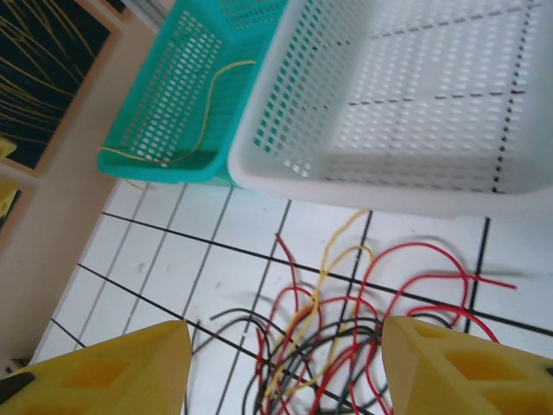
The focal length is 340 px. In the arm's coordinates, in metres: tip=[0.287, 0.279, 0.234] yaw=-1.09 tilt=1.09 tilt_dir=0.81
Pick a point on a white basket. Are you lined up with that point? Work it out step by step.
White basket: pixel (398, 105)
Spot straight below the gripper: (439, 380)
Error right in the image: about 0.025 m (as if seen from straight overhead; perspective puts the point's pixel left of the landing spot)
Error up in the image: about 0.260 m
Image right, in the arm's axes = (cos(yaw), sin(yaw)) = (cos(-1.09), sin(-1.09)) = (0.462, -0.887)
Image up, in the arm's axes = (-sin(yaw), cos(yaw)) = (0.887, 0.462)
Move = error right * image right + error up * image up = 0.025 * (0.462, -0.887) + 0.260 * (0.887, 0.462) = (0.242, 0.098) m
Target = tip + move = (0.287, 0.279) + (0.242, 0.098) = (0.529, 0.377) m
Distance to move = sqrt(0.242^2 + 0.098^2) = 0.261 m
Lined up (within 0.02 m)? 0.261 >= 0.02, so no
